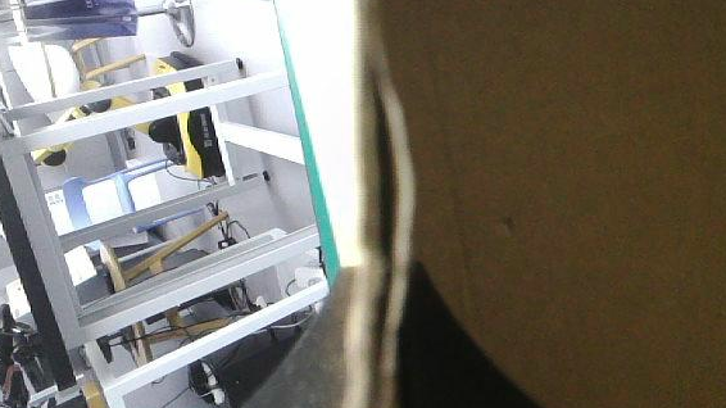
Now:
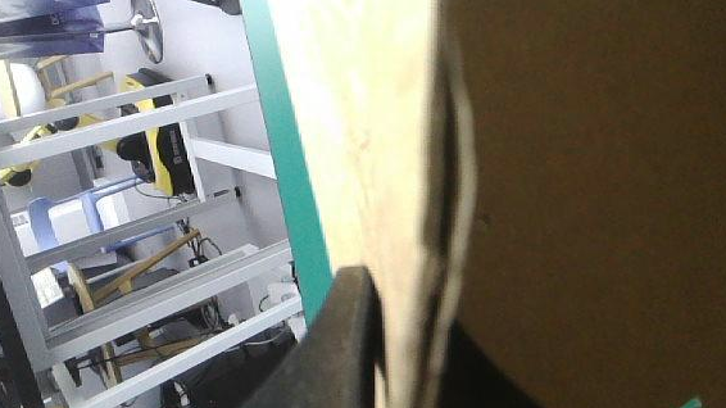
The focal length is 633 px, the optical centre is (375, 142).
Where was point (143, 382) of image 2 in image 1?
[172, 362]
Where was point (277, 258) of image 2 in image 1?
[305, 243]
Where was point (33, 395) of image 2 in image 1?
[66, 371]
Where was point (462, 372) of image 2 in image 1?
on the gripper
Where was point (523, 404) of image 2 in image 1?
on the gripper
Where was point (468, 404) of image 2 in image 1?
on the gripper
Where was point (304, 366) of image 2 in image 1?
on the gripper
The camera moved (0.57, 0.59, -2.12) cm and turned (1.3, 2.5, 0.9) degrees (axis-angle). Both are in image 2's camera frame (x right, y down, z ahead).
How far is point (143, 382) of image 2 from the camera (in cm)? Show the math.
In image 1: (172, 362)
Lens distortion: small
With the camera's turn undone = (172, 362) rotated by (-1.3, -2.5, -0.9) degrees = (143, 385)
Shift in y = 385 - 382 = 3 px, too small to triangulate
Depth: about 303.2 cm
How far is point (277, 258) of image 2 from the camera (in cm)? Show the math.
In image 1: (305, 243)
Lens distortion: small
With the camera's turn undone = (305, 243) rotated by (-1.3, -2.5, -0.9) degrees = (278, 260)
Shift in y = 260 - 258 = 2 px, too small to triangulate
Depth: about 348.6 cm
